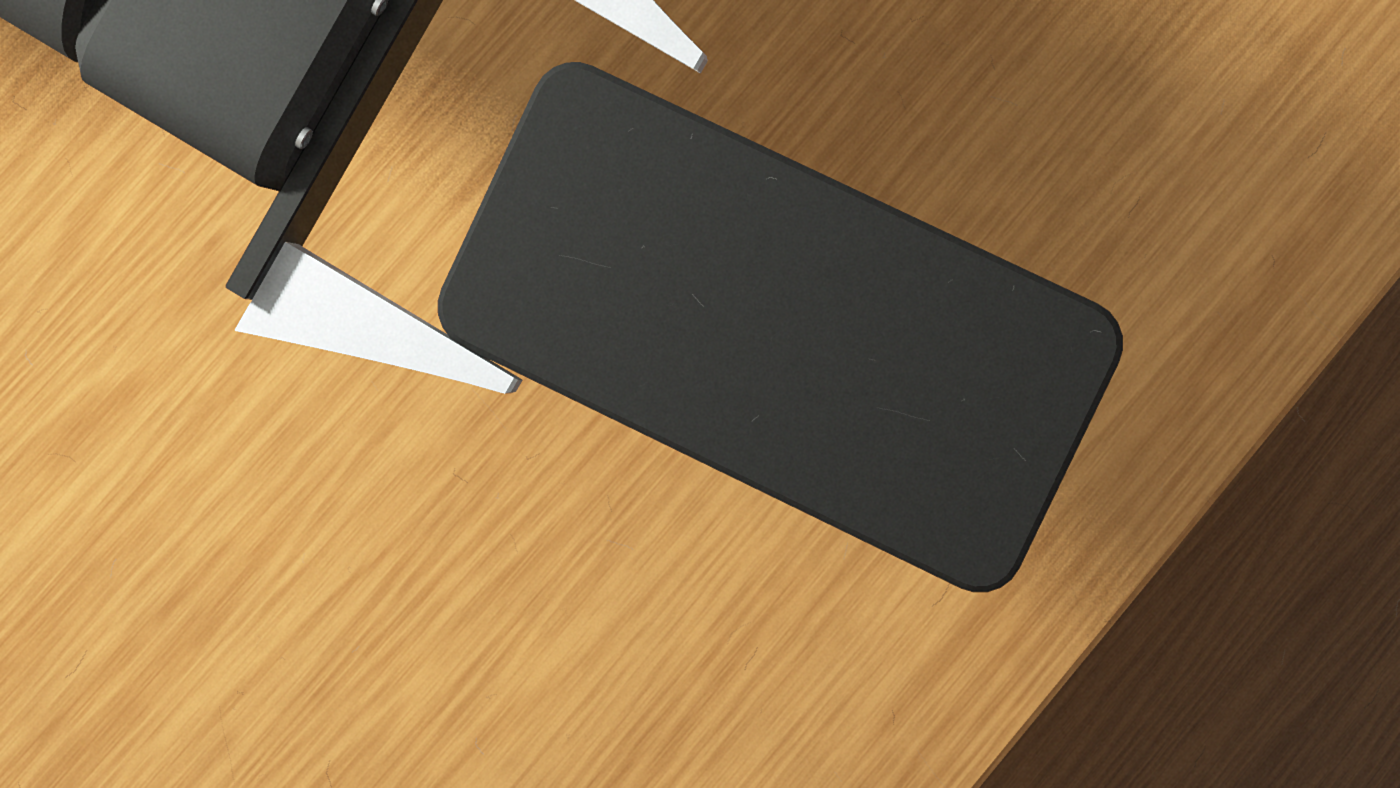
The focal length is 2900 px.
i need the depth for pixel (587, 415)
0.970 metres
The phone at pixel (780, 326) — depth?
0.642 metres
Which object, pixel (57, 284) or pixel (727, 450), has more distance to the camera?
Pixel (57, 284)
